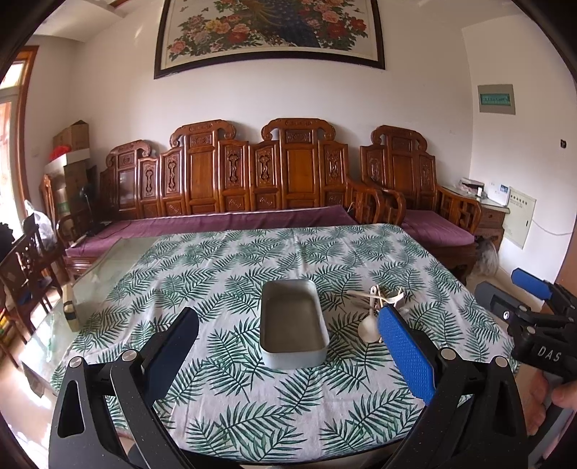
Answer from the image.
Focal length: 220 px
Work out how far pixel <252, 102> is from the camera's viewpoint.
1343 millimetres.
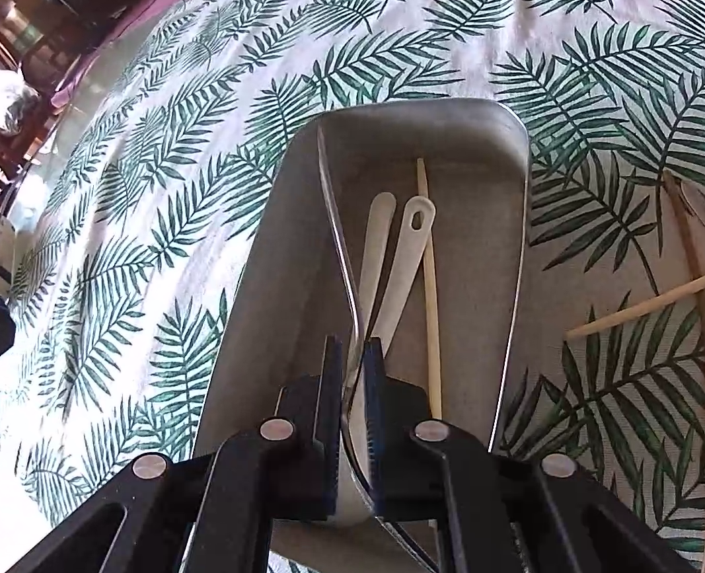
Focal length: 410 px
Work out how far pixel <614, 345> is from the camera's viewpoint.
159 millimetres.
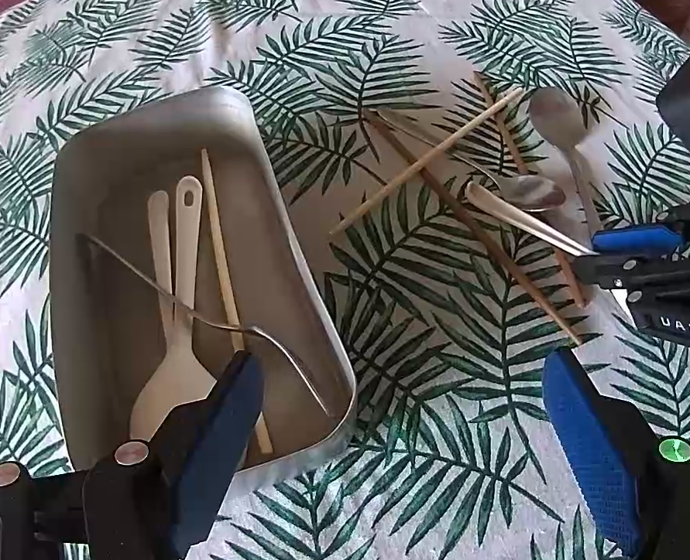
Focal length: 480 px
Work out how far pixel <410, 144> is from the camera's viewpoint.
306 millimetres.
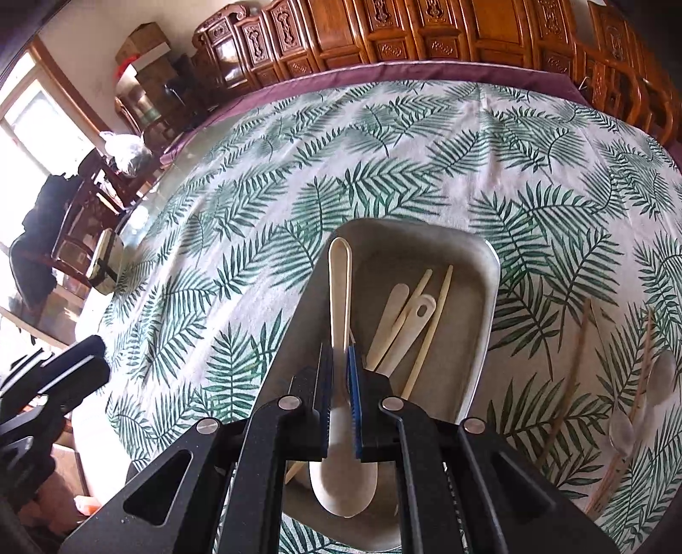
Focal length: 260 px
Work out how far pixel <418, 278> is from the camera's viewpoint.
206 millimetres.
